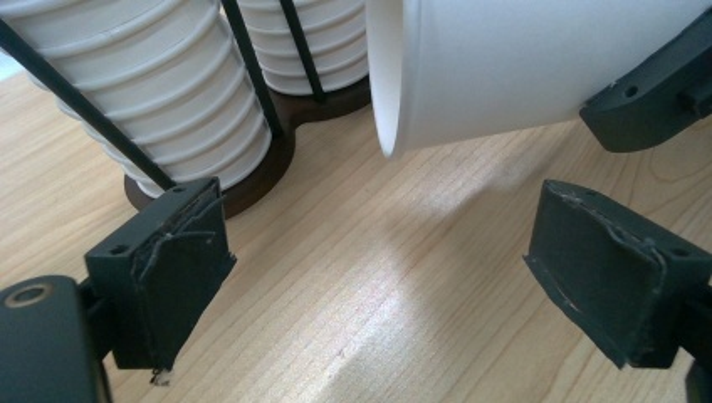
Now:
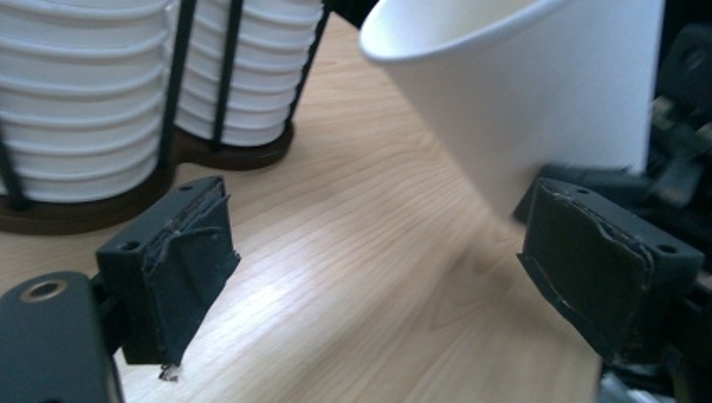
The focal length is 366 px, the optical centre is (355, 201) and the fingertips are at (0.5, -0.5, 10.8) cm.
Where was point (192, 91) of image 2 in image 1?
[270, 53]
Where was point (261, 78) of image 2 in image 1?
[328, 7]
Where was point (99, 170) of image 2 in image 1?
[224, 158]
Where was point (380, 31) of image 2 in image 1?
out of view
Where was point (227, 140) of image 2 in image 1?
[329, 86]
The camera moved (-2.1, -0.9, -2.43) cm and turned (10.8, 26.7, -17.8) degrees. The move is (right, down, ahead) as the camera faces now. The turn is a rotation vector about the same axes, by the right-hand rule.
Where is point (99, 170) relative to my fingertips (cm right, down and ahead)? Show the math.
In image 1: (224, 158)
Lens distortion: small
With the camera's turn undone = (224, 158) rotated by (-10.8, -26.7, 17.8) degrees = (-3, 142)
Shift in x = -3 - 99 = -102 px
Pixels from centre = -3 - 355 = -358 px
Depth = (focal length * move right - pixels from centre * move ahead) / shift = (366 * (-2.1) - (-358) * (-2.43)) / (-102) = (-768.6 - 869.94) / (-102) = -1638.54 / (-102) = 16.1 cm
Right of the camera = (x - centre x) * depth / focal length = (99 - 355) * 16.1 / 366 = -11.3 cm
Down from the camera = (y - centre y) * depth / focal length = (170 - 201) * 16.1 / 366 = -1.4 cm
From the fingertips = (right, down, depth) - fingertips = (-11.3, -1.4, 16.1) - (0.5, -0.5, 10.8) = (-11.8, -0.9, 5.3) cm
Is that point where the fingertips would close? no
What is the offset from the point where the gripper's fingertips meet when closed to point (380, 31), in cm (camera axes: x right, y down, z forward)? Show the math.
In image 1: out of view, so can't triangulate
Estimated depth: about 13.0 cm
Right of the camera = (x - centre x) * depth / focal length = (380 - 355) * 13.0 / 366 = 0.9 cm
Down from the camera = (y - centre y) * depth / focal length = (31 - 201) * 13.0 / 366 = -6.0 cm
From the fingertips = (right, down, depth) - fingertips = (0.9, -6.0, 13.0) - (0.5, -0.5, 10.8) = (0.4, -5.5, 2.2) cm
Is that point where the fingertips would close? no
